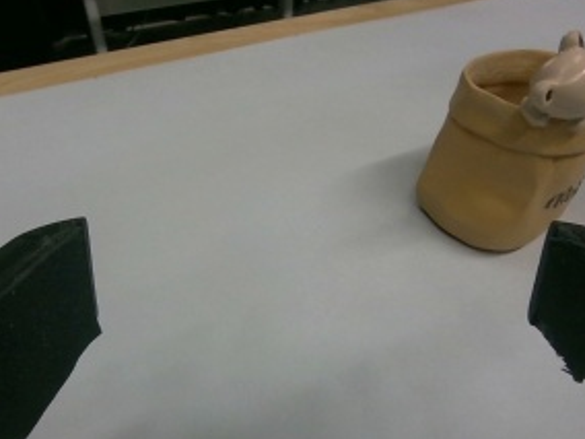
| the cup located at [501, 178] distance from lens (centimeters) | 21.1 |
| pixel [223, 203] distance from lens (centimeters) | 26.1 |
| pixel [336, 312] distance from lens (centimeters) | 20.8 |
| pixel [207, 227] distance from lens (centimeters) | 24.5 |
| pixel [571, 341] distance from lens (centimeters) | 8.3 |
